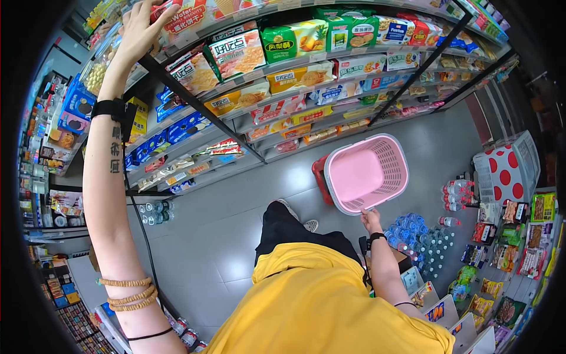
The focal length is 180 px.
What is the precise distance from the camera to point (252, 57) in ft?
1.25

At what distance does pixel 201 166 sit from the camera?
111.7 cm

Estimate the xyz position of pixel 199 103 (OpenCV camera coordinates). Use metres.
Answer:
(-0.280, -0.207, 0.458)

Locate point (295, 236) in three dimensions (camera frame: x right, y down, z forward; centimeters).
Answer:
(0.6, 21.9, 60.3)

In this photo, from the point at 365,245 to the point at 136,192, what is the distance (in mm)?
1394

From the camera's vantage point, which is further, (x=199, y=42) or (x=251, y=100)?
(x=251, y=100)

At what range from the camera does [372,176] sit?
103.6 cm

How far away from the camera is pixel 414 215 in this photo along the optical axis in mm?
1387

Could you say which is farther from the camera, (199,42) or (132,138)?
(132,138)

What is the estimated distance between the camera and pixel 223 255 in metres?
1.43

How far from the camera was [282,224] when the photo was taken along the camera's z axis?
2.173 ft

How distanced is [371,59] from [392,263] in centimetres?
68.8

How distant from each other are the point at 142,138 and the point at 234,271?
1426 millimetres

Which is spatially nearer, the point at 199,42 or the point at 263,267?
the point at 199,42

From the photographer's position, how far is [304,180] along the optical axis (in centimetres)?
167.3

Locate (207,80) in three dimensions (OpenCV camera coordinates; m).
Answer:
(-0.227, -0.245, 0.393)

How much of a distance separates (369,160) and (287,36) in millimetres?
863

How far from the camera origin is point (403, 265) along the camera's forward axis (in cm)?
105.7

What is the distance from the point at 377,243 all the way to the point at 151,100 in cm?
97.3

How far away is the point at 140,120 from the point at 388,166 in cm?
117.8

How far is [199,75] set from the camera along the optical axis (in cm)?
37.0
